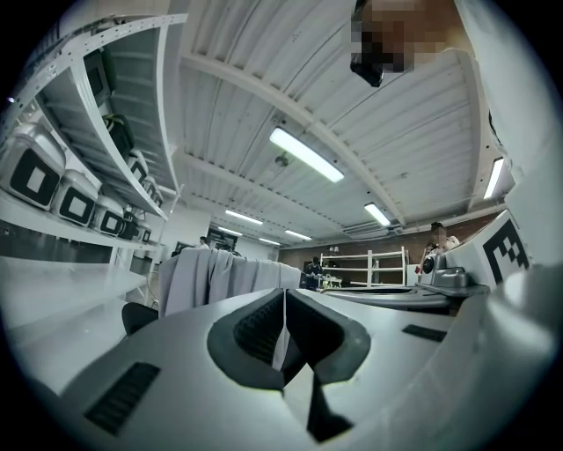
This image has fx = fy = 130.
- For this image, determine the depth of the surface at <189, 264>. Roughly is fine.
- 19 cm
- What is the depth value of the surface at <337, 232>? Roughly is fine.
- 449 cm
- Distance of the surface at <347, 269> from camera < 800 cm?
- yes
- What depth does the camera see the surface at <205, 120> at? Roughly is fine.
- 154 cm
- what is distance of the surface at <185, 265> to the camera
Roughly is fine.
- 19 cm
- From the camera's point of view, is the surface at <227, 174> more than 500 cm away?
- no
